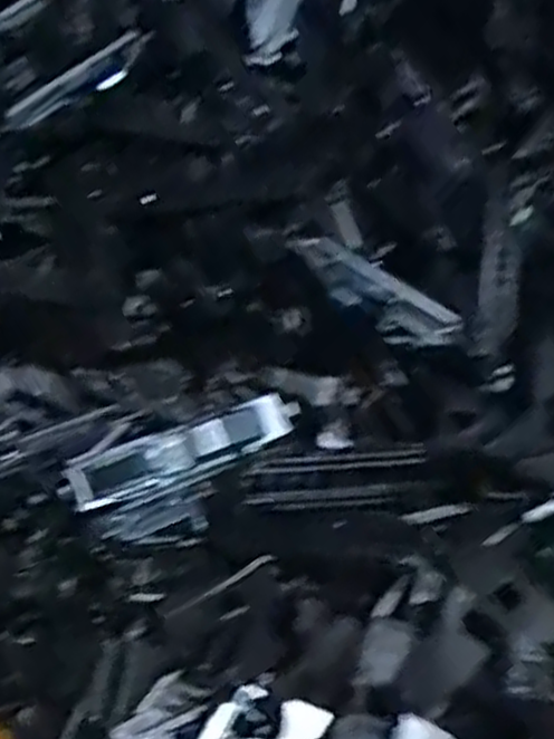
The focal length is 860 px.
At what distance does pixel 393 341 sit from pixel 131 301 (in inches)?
3.93

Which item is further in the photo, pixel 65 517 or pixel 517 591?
pixel 65 517

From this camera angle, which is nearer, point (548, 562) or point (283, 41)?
point (548, 562)

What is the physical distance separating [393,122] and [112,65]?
0.121m

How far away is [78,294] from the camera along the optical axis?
334mm

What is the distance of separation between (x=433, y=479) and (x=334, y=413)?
0.142 ft

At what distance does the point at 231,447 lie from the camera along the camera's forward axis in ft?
0.969

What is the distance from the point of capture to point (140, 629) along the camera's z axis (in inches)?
11.97

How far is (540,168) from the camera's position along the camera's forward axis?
36.2cm

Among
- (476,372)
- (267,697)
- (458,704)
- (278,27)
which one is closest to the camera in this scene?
(458,704)

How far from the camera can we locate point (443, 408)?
30.6 centimetres

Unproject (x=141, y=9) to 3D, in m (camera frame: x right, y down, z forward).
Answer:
(-0.060, -0.158, 0.383)

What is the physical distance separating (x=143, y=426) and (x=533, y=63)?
0.734 ft

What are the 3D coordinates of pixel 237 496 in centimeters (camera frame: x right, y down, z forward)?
(-1.3, 4.3, 28.9)

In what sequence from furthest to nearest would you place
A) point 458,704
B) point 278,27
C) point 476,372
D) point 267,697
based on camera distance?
1. point 278,27
2. point 476,372
3. point 267,697
4. point 458,704

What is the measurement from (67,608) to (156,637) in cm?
3.6

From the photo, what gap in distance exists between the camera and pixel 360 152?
0.362 meters

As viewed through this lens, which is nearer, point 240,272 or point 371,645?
point 371,645

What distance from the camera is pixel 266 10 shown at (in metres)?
0.363

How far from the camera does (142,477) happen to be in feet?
0.947

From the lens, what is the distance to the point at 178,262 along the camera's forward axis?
33.0 cm

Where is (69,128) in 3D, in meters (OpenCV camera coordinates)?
(-0.087, -0.100, 0.362)

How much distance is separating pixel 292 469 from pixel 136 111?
174 millimetres
